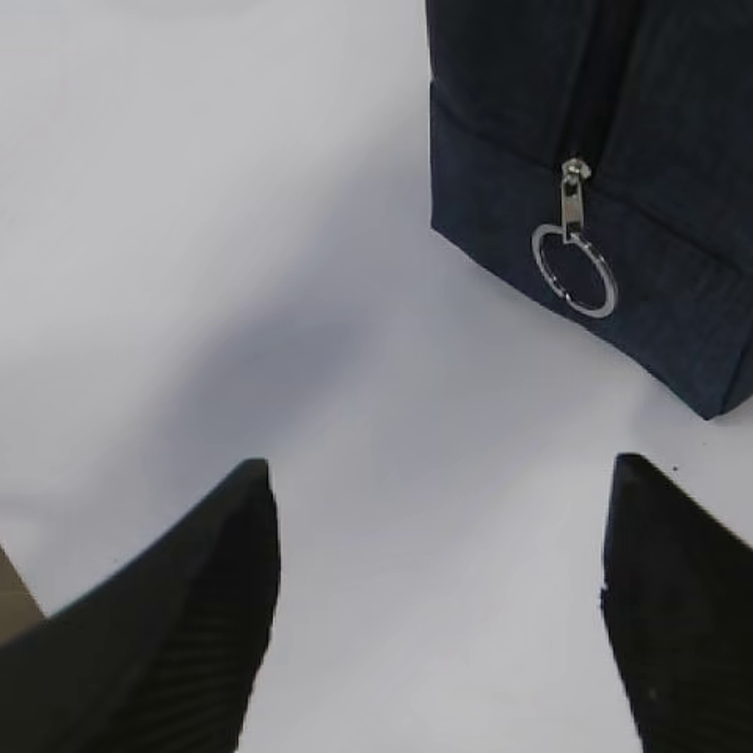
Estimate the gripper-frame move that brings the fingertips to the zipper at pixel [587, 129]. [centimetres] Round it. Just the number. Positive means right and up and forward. 4, 5, 8
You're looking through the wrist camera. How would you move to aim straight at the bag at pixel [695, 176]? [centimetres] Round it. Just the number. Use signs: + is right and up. 6, 4
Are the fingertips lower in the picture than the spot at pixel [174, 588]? no
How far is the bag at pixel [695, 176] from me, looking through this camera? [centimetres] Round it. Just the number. 17
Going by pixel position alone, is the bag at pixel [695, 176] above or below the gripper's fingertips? above
